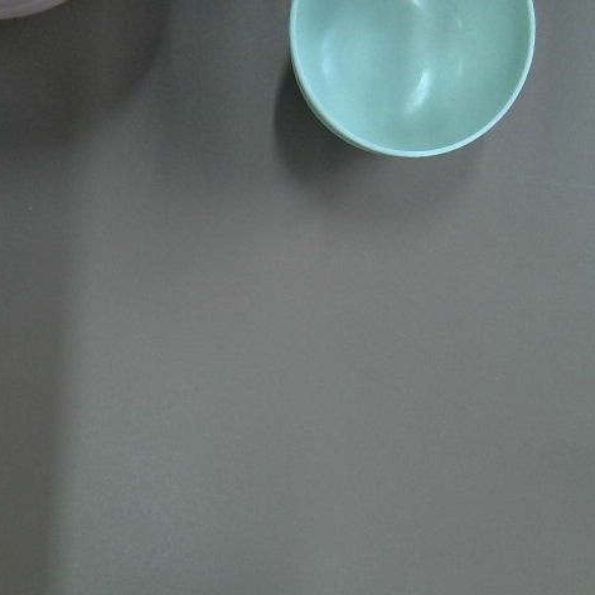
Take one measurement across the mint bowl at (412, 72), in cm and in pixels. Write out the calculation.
Physical span ≈ 12.7 cm
Opposite edges: (296, 78), (526, 78)
Span in the image = 526 - 296 = 230 px
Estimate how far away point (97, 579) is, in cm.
37.9
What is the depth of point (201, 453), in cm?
37.8
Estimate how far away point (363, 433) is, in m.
0.384
